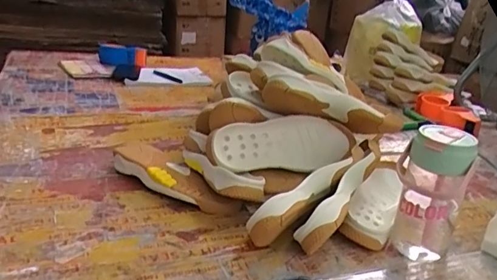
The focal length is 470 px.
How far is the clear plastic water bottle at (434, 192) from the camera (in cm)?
67.9
